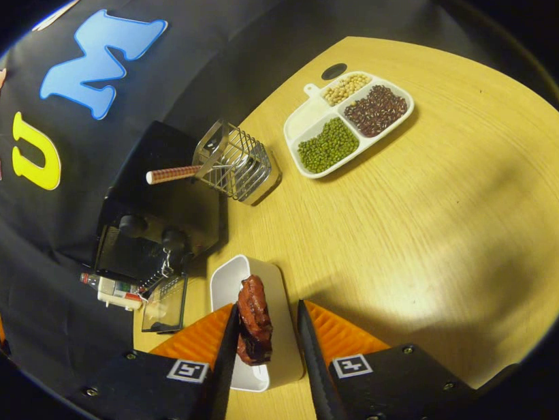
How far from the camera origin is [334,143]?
0.212 meters

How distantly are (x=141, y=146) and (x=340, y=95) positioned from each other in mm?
301

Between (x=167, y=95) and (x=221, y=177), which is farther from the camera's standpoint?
(x=167, y=95)

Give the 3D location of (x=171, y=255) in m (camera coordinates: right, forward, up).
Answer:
(-0.171, 0.310, -0.082)

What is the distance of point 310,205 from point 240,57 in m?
0.413

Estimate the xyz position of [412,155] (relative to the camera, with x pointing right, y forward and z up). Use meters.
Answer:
(0.113, 0.156, 0.052)

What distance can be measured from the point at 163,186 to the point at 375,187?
0.863 feet

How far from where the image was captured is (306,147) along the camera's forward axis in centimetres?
24.5

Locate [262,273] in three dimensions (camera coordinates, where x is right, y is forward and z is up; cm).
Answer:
(-1.4, 18.4, -6.3)

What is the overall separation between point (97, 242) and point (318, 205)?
367 mm

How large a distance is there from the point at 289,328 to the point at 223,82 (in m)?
0.520

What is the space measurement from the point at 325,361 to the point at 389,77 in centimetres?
31.4

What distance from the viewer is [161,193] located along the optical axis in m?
0.265

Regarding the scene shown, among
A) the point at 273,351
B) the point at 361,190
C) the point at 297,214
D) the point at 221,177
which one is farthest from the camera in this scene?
the point at 221,177

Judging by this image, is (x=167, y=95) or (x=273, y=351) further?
(x=167, y=95)

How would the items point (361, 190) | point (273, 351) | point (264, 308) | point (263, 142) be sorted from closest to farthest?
point (264, 308)
point (273, 351)
point (361, 190)
point (263, 142)

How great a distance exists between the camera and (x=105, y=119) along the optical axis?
0.392 metres

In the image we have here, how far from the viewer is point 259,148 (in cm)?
28.7

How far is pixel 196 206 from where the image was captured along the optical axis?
11.97 inches

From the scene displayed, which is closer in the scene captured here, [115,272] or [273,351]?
[273,351]

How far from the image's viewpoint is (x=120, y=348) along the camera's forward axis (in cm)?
83.0

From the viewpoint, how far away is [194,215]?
0.292m

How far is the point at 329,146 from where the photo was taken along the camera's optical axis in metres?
0.218
